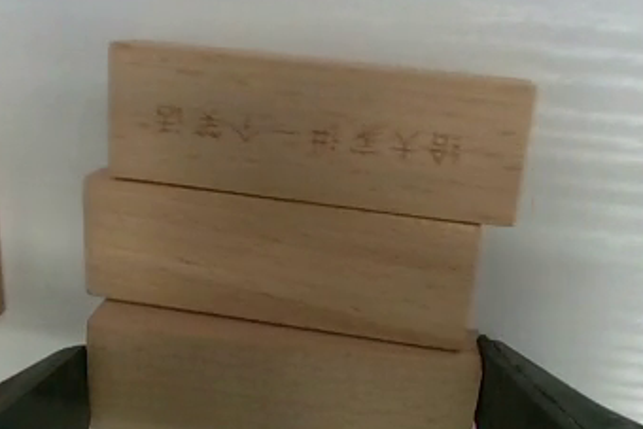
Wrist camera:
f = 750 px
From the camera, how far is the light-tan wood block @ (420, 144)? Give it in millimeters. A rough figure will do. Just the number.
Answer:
127
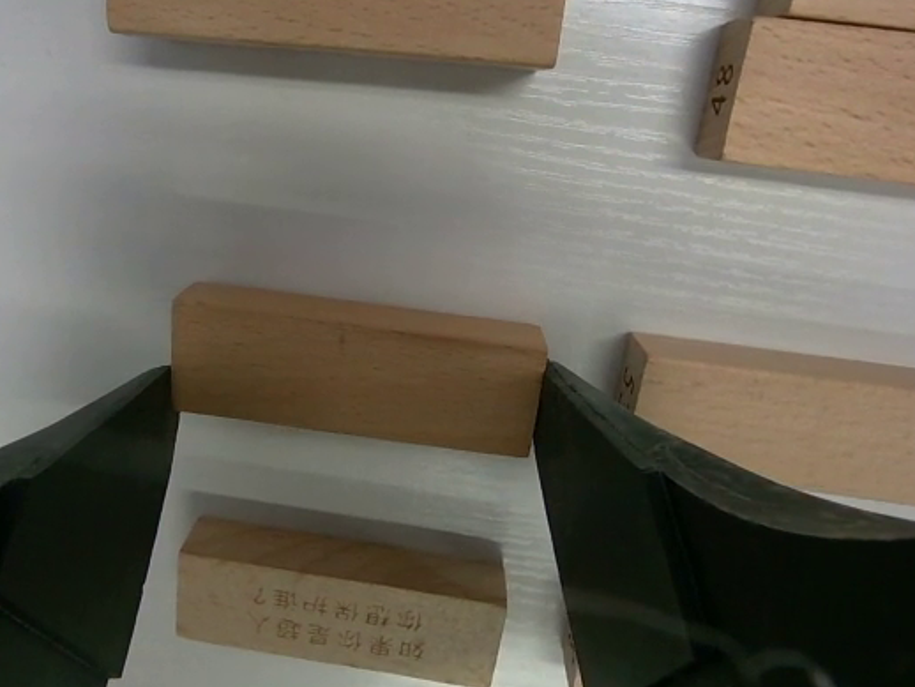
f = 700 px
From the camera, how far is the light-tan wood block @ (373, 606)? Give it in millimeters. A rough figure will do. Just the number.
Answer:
157
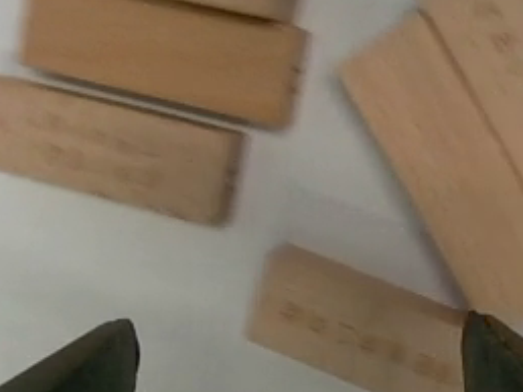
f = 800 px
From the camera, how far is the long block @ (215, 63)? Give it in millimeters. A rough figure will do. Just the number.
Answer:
199
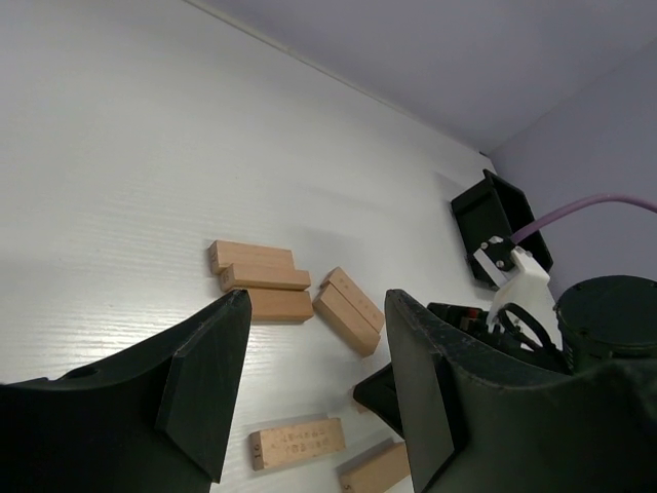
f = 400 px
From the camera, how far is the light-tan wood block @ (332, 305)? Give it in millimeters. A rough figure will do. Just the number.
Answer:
376
